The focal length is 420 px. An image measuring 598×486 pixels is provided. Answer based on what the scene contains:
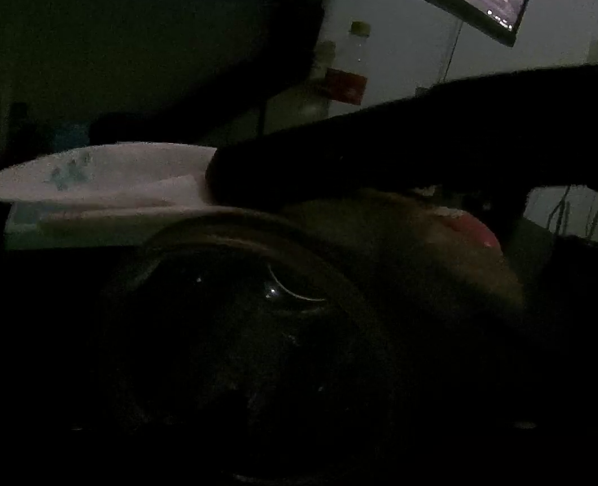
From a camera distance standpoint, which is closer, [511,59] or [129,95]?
[129,95]

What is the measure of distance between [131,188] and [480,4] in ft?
1.40

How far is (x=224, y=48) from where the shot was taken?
1.717 feet

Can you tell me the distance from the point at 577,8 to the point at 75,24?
3.606 feet

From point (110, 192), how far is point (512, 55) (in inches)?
36.36

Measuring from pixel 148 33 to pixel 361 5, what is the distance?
1.057 ft

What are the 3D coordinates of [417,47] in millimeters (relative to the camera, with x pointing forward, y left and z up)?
(661, -194, 347)

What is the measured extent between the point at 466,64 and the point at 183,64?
53.0 cm

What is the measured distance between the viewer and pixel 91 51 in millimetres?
444

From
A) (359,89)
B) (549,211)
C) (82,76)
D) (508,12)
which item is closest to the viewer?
(508,12)

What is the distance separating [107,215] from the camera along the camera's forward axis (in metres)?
0.10

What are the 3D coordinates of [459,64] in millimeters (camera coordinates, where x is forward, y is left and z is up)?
(719, -296, 352)

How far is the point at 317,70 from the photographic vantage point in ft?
1.97

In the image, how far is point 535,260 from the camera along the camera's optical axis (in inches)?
18.04

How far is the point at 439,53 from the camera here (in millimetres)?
687

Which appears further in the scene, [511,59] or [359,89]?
[511,59]

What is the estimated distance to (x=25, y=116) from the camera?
434mm

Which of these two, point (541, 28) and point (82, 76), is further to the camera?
point (541, 28)

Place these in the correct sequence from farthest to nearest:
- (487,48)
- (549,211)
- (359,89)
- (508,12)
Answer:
(549,211) → (487,48) → (359,89) → (508,12)

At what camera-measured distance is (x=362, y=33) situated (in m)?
0.55

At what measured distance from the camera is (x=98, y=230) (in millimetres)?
102

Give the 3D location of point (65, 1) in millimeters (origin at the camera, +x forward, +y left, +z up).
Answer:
(397, 294, 305)

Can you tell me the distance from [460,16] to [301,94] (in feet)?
0.91
